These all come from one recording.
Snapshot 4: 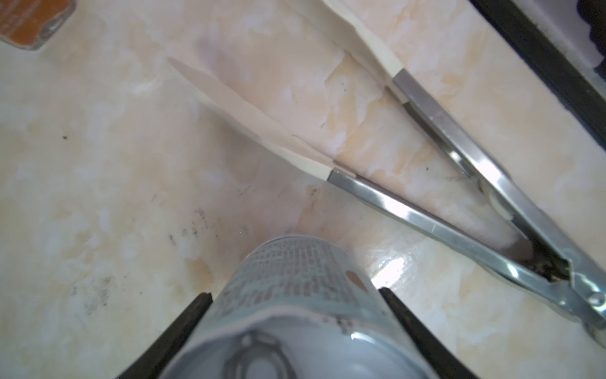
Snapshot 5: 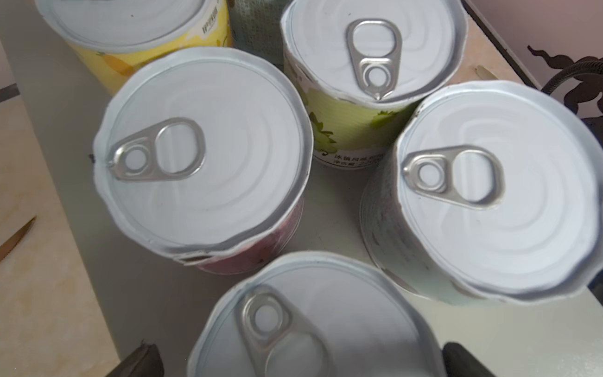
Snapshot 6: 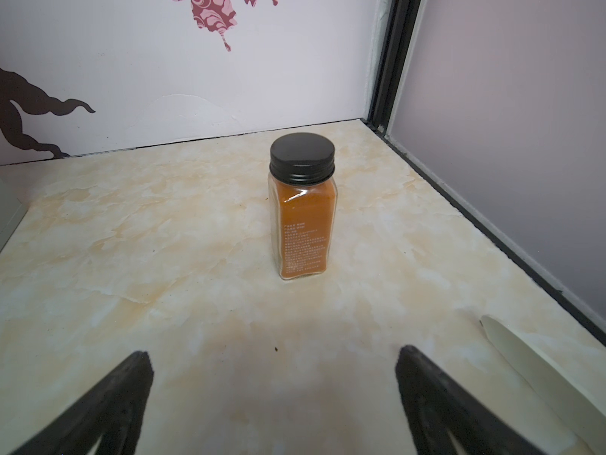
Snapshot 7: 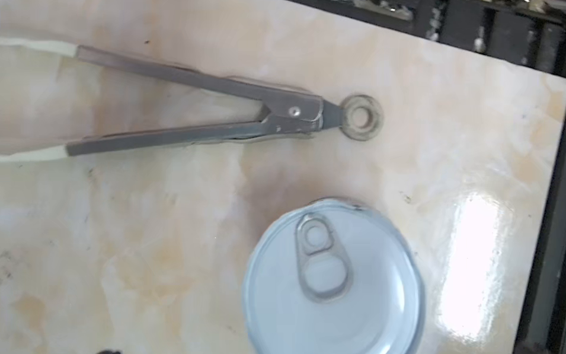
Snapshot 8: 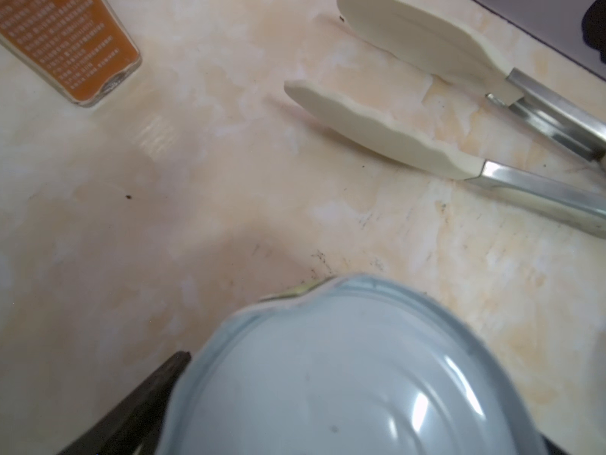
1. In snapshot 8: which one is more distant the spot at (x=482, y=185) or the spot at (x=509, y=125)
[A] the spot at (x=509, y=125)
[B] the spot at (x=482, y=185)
[A] the spot at (x=509, y=125)
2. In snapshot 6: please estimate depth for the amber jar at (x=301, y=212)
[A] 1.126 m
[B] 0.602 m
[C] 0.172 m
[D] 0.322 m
[C] 0.172 m
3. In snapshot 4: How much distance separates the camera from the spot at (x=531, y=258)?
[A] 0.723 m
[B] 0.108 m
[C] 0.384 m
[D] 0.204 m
[B] 0.108 m
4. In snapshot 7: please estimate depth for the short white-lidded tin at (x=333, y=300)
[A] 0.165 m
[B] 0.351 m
[A] 0.165 m
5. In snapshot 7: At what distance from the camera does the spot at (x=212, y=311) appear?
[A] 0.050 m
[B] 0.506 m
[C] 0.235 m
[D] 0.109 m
[C] 0.235 m
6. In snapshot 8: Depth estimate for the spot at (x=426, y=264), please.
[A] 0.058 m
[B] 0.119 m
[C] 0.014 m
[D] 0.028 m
[B] 0.119 m
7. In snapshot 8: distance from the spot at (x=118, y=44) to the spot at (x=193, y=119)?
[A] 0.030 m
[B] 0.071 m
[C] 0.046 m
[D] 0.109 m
[C] 0.046 m
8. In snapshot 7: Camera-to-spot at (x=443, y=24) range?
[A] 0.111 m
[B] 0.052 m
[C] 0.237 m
[C] 0.237 m
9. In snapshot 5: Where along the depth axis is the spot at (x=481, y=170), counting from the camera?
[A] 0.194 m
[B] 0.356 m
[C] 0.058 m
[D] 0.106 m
[D] 0.106 m
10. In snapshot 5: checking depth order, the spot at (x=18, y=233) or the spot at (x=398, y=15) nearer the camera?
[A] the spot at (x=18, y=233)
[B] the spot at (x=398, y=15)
[B] the spot at (x=398, y=15)
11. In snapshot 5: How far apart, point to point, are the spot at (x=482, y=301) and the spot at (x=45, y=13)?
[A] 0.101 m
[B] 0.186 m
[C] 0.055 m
[B] 0.186 m
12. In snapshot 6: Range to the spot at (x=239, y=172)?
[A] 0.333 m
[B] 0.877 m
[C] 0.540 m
[A] 0.333 m
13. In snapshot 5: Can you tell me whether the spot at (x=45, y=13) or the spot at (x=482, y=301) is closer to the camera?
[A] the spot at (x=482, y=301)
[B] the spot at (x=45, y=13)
[A] the spot at (x=482, y=301)
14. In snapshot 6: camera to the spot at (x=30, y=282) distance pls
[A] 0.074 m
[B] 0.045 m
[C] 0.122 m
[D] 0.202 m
[D] 0.202 m
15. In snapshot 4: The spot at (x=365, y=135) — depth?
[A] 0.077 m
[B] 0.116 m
[B] 0.116 m
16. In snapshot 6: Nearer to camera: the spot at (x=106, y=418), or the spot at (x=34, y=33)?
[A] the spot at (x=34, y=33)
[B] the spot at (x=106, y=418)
[B] the spot at (x=106, y=418)
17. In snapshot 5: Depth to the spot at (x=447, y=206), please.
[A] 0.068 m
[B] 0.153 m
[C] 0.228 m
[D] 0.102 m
[D] 0.102 m
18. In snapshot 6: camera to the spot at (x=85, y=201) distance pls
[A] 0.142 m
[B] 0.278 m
[B] 0.278 m
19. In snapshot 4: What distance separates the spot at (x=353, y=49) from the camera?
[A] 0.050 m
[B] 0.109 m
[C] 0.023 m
[B] 0.109 m
